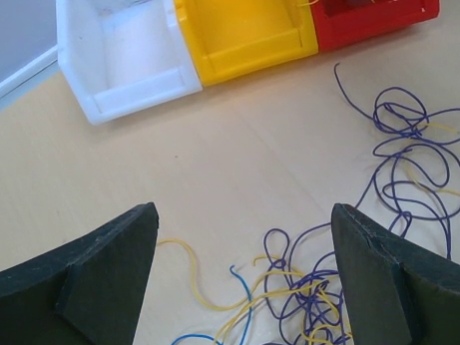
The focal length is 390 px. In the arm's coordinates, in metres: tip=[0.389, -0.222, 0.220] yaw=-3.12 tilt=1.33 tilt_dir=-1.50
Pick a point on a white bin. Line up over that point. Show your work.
White bin: pixel (126, 63)
Going straight down, the gripper lands at: (295, 287)
Error right in the image ≈ -0.185 m
Error up in the image ≈ 0.256 m
Image right, in the arm's axes = (cos(yaw), sin(yaw)) = (cos(-3.12), sin(-3.12)) = (-1.000, -0.022)
Image up, in the arm's axes = (-sin(yaw), cos(yaw)) = (0.022, -1.000)
Move = error right × image right + error up × image up = -0.185 × (-1.000, -0.022) + 0.256 × (0.022, -1.000) = (0.191, -0.252) m
Goal = tip + move = (0.389, -0.222) + (0.191, -0.252) = (0.580, -0.474) m
Distance to move = √(0.191² + (-0.252)²) = 0.316 m
Already lined up (within 0.02 m)? 0.316 ≥ 0.02, so no
